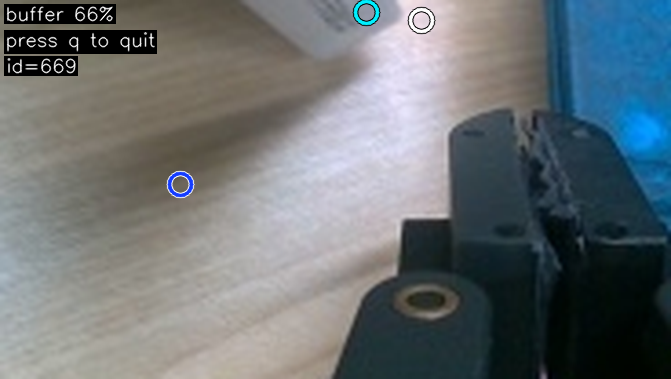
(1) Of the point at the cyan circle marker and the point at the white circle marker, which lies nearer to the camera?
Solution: point at the cyan circle marker
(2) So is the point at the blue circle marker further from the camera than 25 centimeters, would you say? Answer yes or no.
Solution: No.
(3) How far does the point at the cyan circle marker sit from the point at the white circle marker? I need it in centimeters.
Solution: 2.6
